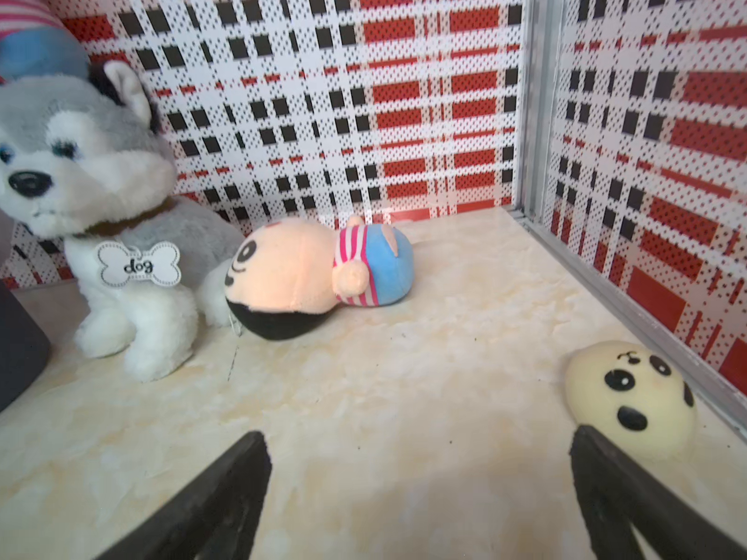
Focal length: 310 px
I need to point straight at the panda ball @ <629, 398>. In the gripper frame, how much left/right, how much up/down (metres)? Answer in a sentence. Shift 0.124 meters to the right and 0.055 meters down.
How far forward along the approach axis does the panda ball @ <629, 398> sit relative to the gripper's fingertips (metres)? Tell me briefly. Still 0.074 meters.
